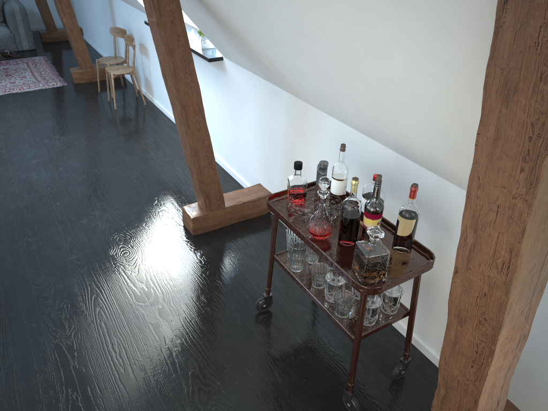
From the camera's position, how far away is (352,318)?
206 centimetres

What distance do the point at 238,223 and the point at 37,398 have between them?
5.37ft

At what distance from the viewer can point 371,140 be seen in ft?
7.64

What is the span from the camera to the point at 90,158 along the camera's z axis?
4.14 meters

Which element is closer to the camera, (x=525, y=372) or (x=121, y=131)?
(x=525, y=372)

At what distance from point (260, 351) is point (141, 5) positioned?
351cm

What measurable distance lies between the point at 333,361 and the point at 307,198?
0.84 meters

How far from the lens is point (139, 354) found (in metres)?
2.37

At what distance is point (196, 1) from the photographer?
2.64 m

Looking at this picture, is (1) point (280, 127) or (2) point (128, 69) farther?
(2) point (128, 69)

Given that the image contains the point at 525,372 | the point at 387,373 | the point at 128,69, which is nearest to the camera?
the point at 525,372

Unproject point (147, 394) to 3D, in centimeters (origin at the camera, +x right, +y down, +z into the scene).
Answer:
(-58, 87, 218)

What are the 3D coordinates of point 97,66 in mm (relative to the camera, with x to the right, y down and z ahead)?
(-1993, -1570, 5364)

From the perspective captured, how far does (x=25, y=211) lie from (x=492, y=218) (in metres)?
3.30

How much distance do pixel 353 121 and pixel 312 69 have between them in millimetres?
364

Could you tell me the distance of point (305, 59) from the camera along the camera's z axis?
2.03 metres

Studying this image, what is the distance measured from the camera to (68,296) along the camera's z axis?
8.86 ft

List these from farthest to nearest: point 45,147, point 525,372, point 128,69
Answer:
point 128,69
point 45,147
point 525,372

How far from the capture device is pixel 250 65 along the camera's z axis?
3.01 metres

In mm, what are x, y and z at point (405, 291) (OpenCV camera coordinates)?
(669, 438, 2418)

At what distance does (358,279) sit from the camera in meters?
1.81

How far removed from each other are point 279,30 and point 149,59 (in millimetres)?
3443
